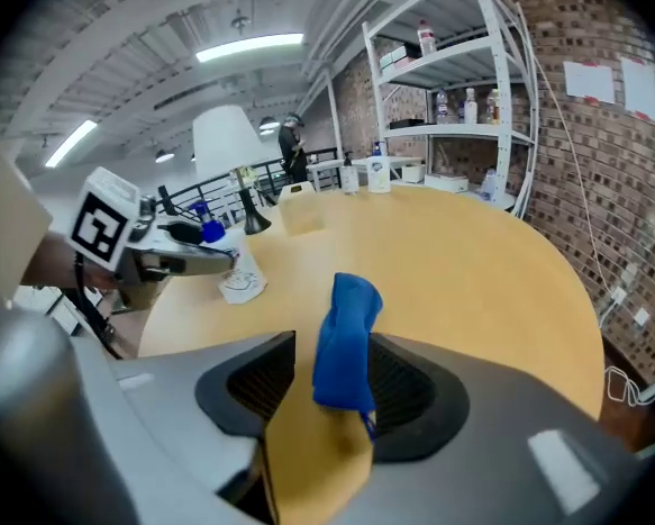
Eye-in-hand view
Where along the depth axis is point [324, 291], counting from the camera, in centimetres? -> About 25.4 centimetres.
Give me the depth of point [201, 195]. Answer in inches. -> The depth is 107.3 inches.
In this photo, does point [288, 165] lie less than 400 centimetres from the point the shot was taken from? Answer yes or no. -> yes
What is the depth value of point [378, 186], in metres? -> I'd estimate 0.591 metres.
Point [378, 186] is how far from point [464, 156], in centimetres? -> About 116.5 centimetres, straight-line.
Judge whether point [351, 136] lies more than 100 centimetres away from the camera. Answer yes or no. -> yes
